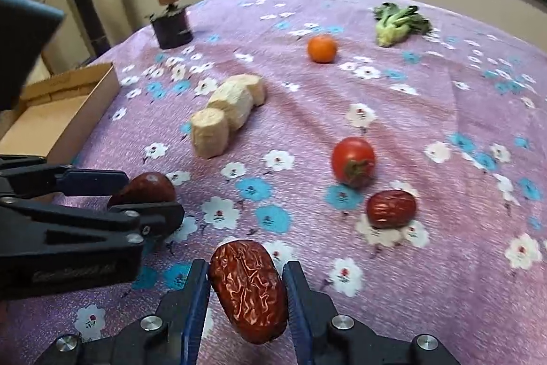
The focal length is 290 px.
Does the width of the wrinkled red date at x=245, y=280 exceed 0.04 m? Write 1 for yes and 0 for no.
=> 0
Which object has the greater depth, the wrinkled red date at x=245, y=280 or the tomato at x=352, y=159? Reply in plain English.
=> The tomato is more distant.
